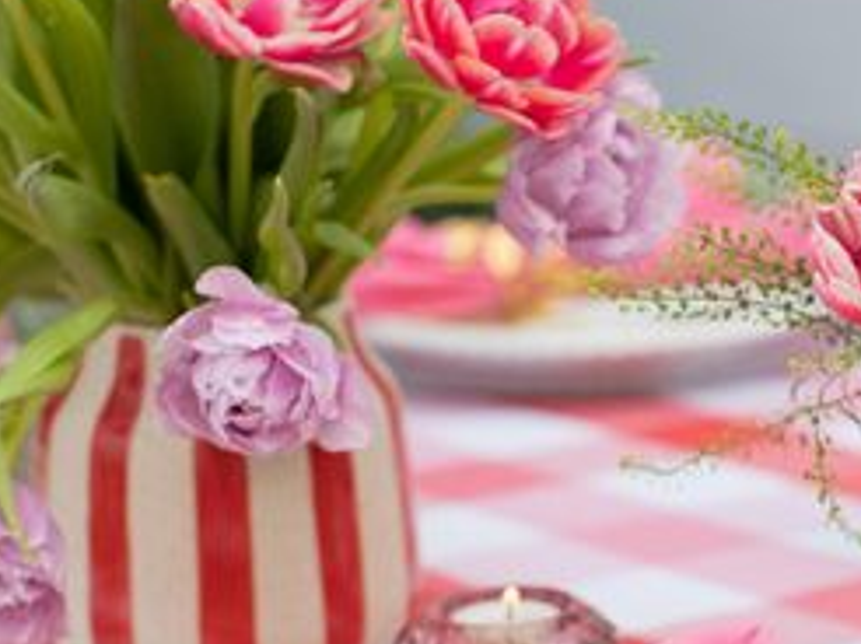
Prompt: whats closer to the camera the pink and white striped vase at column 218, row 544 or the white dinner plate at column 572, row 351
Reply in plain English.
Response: The pink and white striped vase is nearer the lens.

